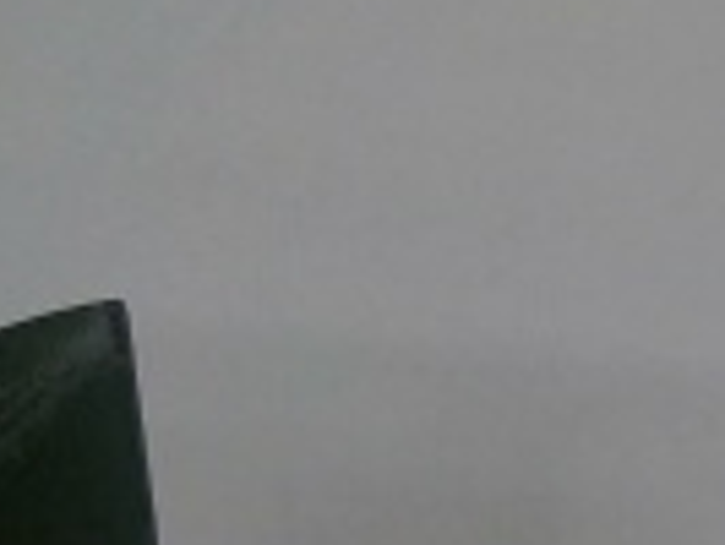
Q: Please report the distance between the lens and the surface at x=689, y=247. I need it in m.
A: Around 0.217 meters.
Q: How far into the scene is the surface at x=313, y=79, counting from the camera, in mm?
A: Around 249 millimeters.
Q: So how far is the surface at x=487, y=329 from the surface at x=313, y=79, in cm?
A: Around 7.4 centimeters.
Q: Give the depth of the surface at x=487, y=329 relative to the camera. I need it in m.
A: Around 0.203 meters.
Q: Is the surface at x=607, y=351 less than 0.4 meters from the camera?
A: Yes.
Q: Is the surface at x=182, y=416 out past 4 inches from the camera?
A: Yes.
